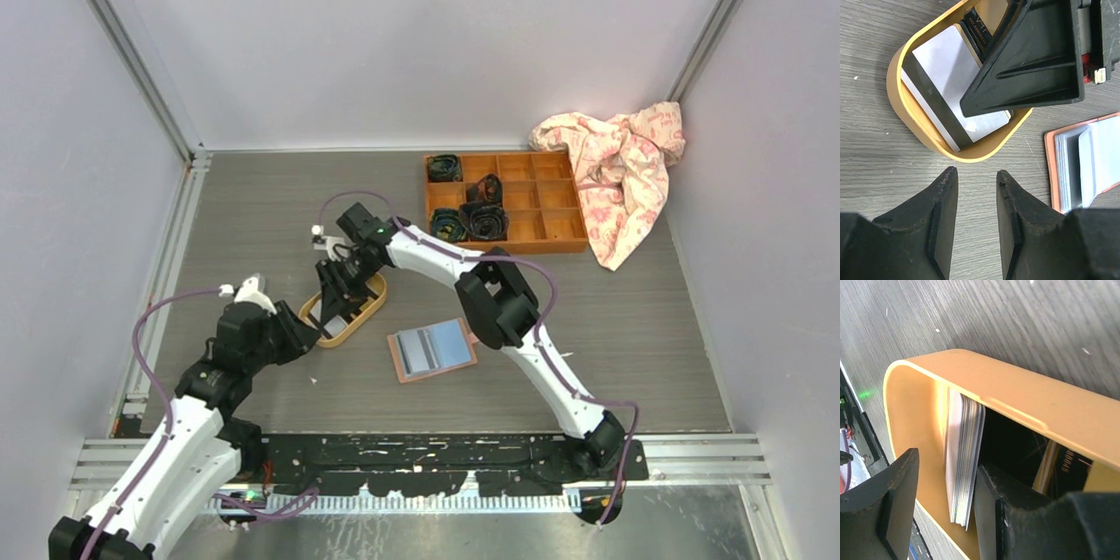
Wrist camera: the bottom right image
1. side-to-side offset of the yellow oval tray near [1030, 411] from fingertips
Right: 2.8 cm.
